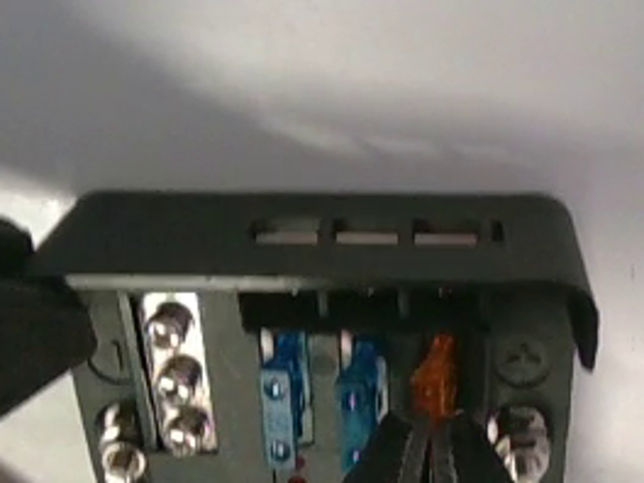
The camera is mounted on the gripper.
Depth estimate for point (372, 164), please. -> Roughly 16.2 centimeters from the viewpoint.
What is the distance between the camera and point (259, 474)? -> 16.4 centimeters.
Estimate the extra distance from the camera to point (545, 20) compared with point (464, 447). -> My estimate is 2.7 centimeters.
Which one's further back, point (442, 335) or point (611, 386)? -> The more distant is point (611, 386).
Estimate how far from the lens point (203, 301) is. -> The camera is 15.3 centimeters from point (203, 301).
Report the point-to-point distance between point (545, 20) and point (611, 386). -> Estimated: 7.1 centimeters.
